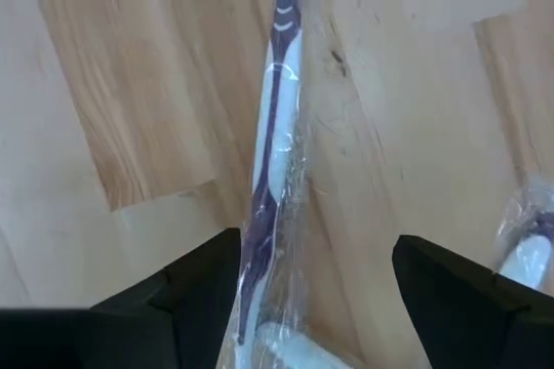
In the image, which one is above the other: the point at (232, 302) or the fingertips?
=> The fingertips appear above the point at (232, 302) in the image.
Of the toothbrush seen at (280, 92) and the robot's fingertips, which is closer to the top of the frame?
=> The toothbrush seen at (280, 92) is closer to the top edge than the robot's fingertips.
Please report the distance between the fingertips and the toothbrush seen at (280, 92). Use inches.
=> Close to 2.2 in.
